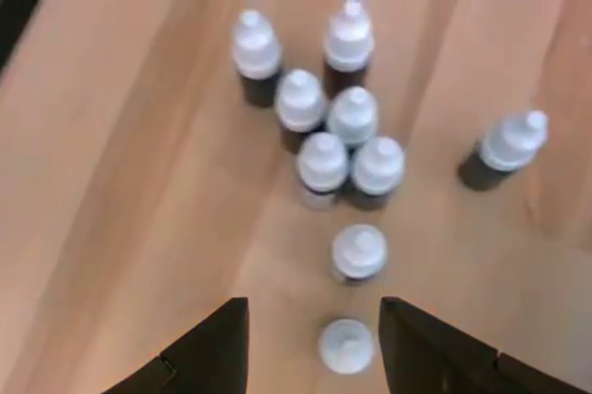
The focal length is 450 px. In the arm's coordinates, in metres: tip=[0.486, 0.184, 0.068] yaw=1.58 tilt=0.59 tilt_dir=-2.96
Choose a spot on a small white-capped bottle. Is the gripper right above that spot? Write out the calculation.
Small white-capped bottle: pixel (257, 43)
Spot straight below the gripper: (325, 330)
Gap right in the picture ≈ -0.022 m
Gap up in the picture ≈ 0.100 m
Picture right, in the arm's axes = (cos(yaw), sin(yaw)) = (cos(1.58), sin(1.58)) = (-0.009, 1.000)
Picture up, in the arm's axes = (-sin(yaw), cos(yaw)) = (-1.000, -0.009)
Move = gap right · picture right + gap up · picture up = -0.022 · (-0.009, 1.000) + 0.100 · (-1.000, -0.009) = (-0.100, -0.023) m
Goal = tip + move = (0.486, 0.184) + (-0.100, -0.023) = (0.386, 0.161) m
Length of the move = √((-0.100)² + (-0.023)²) = 0.103 m
Lined up (within 0.02 m)? 0.103 ≥ 0.02, so no
